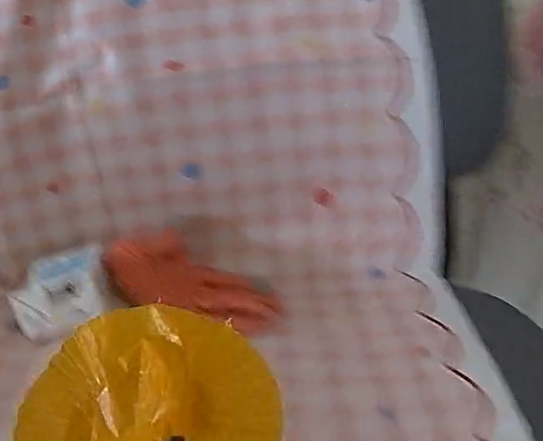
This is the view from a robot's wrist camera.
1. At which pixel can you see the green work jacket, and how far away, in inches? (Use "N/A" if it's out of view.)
N/A
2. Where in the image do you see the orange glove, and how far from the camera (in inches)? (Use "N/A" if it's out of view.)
(196,280), 16.1 inches
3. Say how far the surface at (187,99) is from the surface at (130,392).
13.1 inches
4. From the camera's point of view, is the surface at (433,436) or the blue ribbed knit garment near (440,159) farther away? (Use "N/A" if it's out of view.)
N/A
